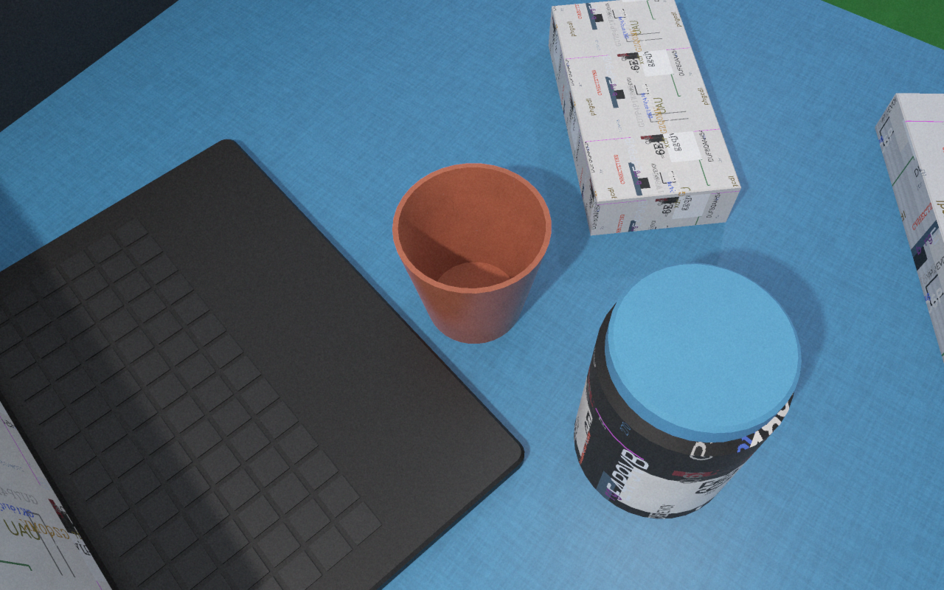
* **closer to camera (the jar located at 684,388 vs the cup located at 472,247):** the jar
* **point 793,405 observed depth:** 0.441 meters
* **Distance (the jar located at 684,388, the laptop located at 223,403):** 0.260 meters
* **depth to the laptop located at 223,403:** 0.436 meters
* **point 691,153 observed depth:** 0.487 meters
